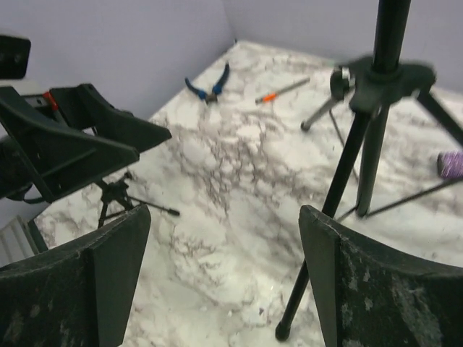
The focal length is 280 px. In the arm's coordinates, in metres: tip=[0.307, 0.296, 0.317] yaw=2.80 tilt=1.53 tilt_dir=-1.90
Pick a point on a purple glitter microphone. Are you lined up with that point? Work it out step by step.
Purple glitter microphone: at (449, 160)
Spot straight below the gripper: (287, 314)
Gap right in the image ≈ 0.259 m
Gap up in the image ≈ 0.190 m
Image right, in the arm's axes = (cos(yaw), sin(yaw)) = (cos(2.80), sin(2.80)) = (-0.942, 0.335)
Image up, in the arm's axes = (-sin(yaw), cos(yaw)) = (-0.335, -0.942)
Move = gap right · image right + gap up · image up = 0.259 · (-0.942, 0.335) + 0.190 · (-0.335, -0.942) = (-0.308, -0.092) m
Goal = tip + move = (0.307, 0.296) + (-0.308, -0.092) = (-0.001, 0.204) m
Distance to move = √((-0.308)² + (-0.092)²) = 0.321 m
Lined up (within 0.02 m)? 0.321 ≥ 0.02, so no
